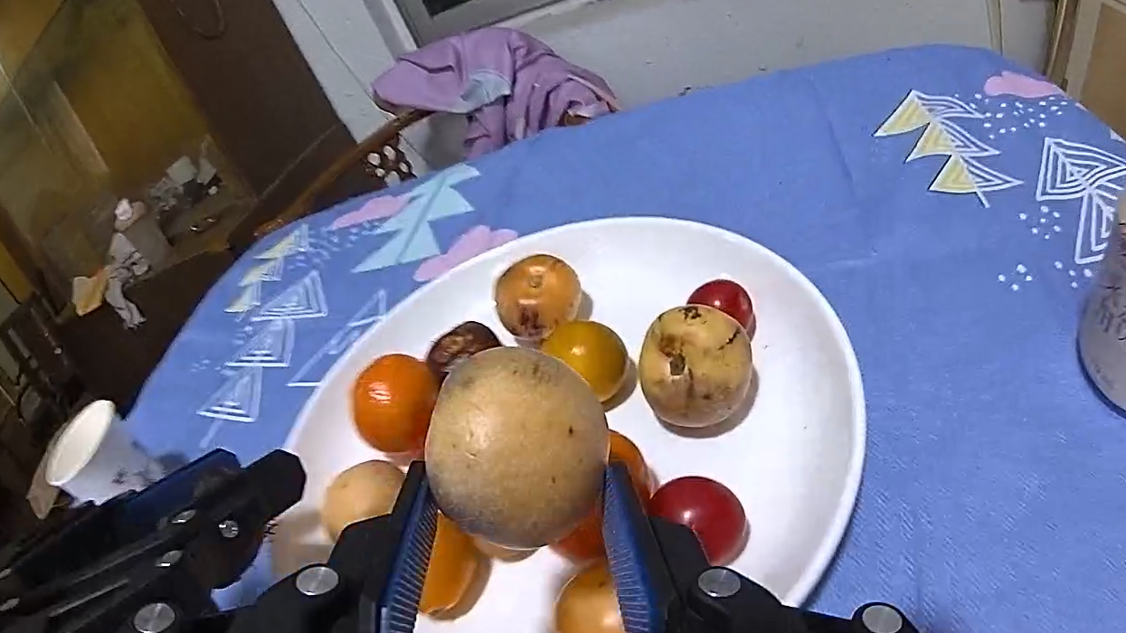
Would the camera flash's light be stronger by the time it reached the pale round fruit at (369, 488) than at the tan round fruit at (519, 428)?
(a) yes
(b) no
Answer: (b) no
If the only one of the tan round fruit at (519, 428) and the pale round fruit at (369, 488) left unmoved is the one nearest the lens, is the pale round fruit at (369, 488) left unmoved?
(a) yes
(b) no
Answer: (b) no
